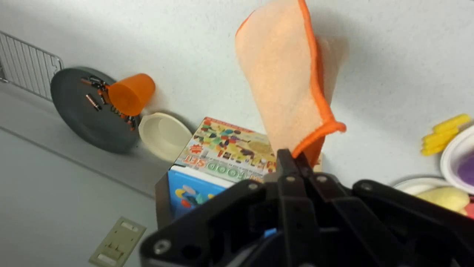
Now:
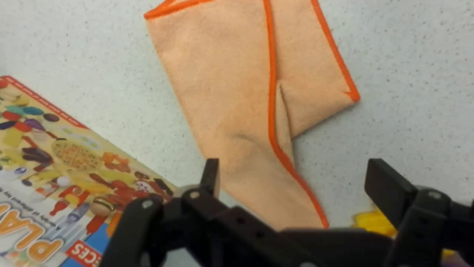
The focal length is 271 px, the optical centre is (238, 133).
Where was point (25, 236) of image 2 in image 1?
hidden
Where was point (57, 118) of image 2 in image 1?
[239, 131]
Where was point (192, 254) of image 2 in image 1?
on the gripper
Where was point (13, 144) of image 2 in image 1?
[235, 150]
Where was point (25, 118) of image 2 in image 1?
[229, 136]
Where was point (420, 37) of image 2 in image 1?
[434, 40]
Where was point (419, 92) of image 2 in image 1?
[442, 66]
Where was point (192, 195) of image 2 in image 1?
on the gripper
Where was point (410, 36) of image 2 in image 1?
[428, 41]
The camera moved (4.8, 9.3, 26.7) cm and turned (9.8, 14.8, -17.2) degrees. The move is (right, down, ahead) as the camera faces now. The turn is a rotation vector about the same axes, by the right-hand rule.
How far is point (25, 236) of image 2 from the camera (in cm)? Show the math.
Match in image 1: hidden, so can't triangulate
Depth by eye ≈ 20.9 cm
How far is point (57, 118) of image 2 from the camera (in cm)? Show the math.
Match in image 1: (239, 131)
Lens distortion: small
Corrected for the turn = (239, 131) rotated by (-9.8, -14.8, 17.2) degrees = (161, 168)
Parallax in x = 161 - 57 = 104 px
Pixels from centre = 161 - 238 = -77 px
Depth = (focal length * move right - pixels from centre * move ahead) / parallax = (271 * 4.8 - (-77) * 26.7) / 104 = (1300.8 - (-2055.9)) / 104 = 3356.7 / 104 = 32.3 cm
